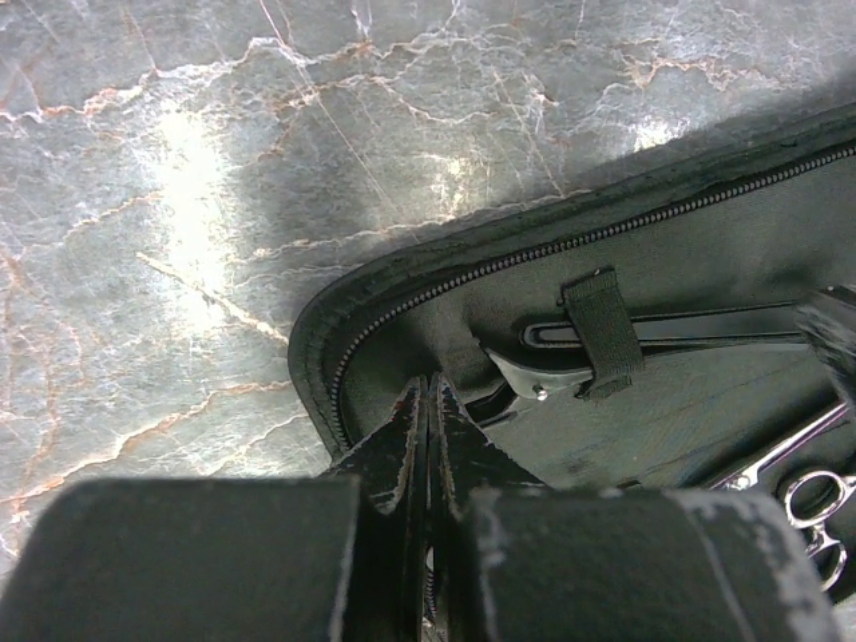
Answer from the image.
> Turn this picture through a half turn: is the zip at <751, 186> then on the left or right of it?
left
> Scanning the photo from top to bottom, which of the zip at <751, 186> or the scissors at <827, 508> would you reach first?
the zip
> If a depth map placed the zip at <751, 186> at the distance where the scissors really is, would the mapped distance for the zip at <751, 186> be too high or too low?
too high
> Suppose the scissors were placed in the zip at <751, 186>'s spot. Would it appear smaller in the camera image than it does now?
no
> After the wrist spins the camera 360 degrees about its viewing axis, where does the scissors appear, left or right?
right
